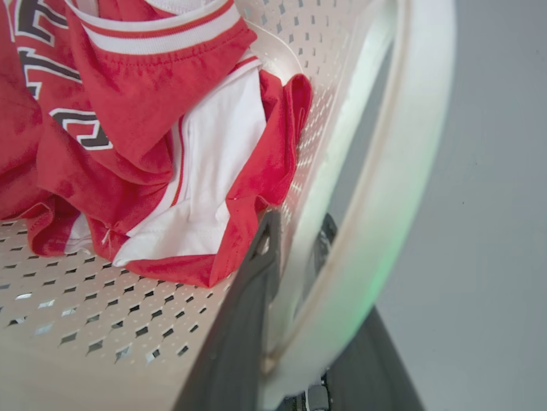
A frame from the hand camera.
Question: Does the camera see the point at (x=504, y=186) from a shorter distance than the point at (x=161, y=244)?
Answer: no

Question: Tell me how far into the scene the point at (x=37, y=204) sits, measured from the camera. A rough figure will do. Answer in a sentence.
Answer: The distance between the camera and the point at (x=37, y=204) comes out to 0.20m.

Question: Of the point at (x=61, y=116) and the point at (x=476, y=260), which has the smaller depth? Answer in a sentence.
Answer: Of the point at (x=61, y=116) and the point at (x=476, y=260), nearest the camera position is the point at (x=61, y=116).

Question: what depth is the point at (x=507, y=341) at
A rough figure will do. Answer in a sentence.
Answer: From the lens, the point at (x=507, y=341) is about 0.32m away.

